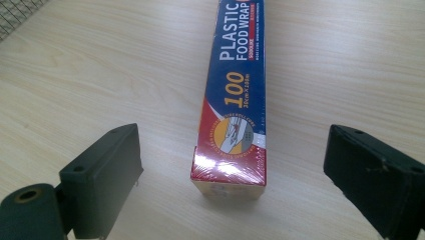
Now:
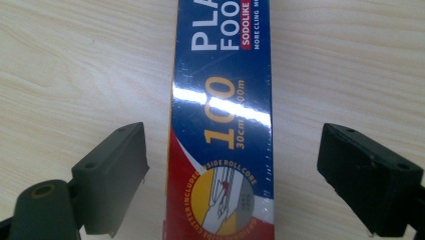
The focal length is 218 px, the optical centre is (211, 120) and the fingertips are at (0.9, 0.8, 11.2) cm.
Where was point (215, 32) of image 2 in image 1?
[234, 51]
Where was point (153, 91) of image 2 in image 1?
[188, 96]
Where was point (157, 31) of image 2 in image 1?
[195, 63]
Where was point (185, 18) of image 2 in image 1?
[217, 45]
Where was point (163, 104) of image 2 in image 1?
[194, 104]
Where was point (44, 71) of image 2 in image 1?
[116, 83]
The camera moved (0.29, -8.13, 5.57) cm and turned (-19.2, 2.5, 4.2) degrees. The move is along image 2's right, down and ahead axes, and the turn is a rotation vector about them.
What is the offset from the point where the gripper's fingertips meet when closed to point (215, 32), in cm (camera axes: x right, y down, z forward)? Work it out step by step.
In image 1: (234, 51)
Lens distortion: small
Corrected for the turn = (234, 51) rotated by (19.2, -2.5, -4.2) degrees = (219, -44)
Parallax in y = -44 - 32 = -76 px
Pixels from centre = -44 - 120 = -164 px
Depth = (focal length * move down - pixels from centre * move ahead) / parallax = (218 * (-8.13) - (-164) * 5.57) / (-76) = (-1772.34 - (-913.48)) / (-76) = -858.86 / (-76) = 11.3 cm
Right of the camera = (x - centre x) * depth / focal length = (215 - 211) * 11.3 / 218 = 0.2 cm
Down from the camera = (y - centre y) * depth / focal length = (32 - 120) * 11.3 / 218 = -4.6 cm
Offset = (right, down, depth) - fingertips = (0.2, -4.6, 11.3) - (0.9, 0.8, 11.2) = (-0.7, -5.4, 0.1) cm
Would closing now pinch that exact spot? no
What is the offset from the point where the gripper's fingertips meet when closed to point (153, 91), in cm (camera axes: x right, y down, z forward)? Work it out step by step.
In image 1: (188, 96)
Lens distortion: small
Corrected for the turn = (188, 96) rotated by (19.2, -2.5, -4.2) degrees = (171, 18)
Parallax in y = 18 - 91 = -73 px
Pixels from centre = 18 - 120 = -102 px
Depth = (focal length * move down - pixels from centre * move ahead) / parallax = (218 * (-8.13) - (-102) * 5.57) / (-73) = (-1772.34 - (-568.14)) / (-73) = -1204.2 / (-73) = 16.5 cm
Right of the camera = (x - centre x) * depth / focal length = (153 - 211) * 16.5 / 218 = -4.4 cm
Down from the camera = (y - centre y) * depth / focal length = (91 - 120) * 16.5 / 218 = -2.2 cm
Offset = (right, down, depth) - fingertips = (-4.4, -2.2, 16.5) - (0.9, 0.8, 11.2) = (-5.3, -3.0, 5.3) cm
Would closing now pinch that exact spot? no
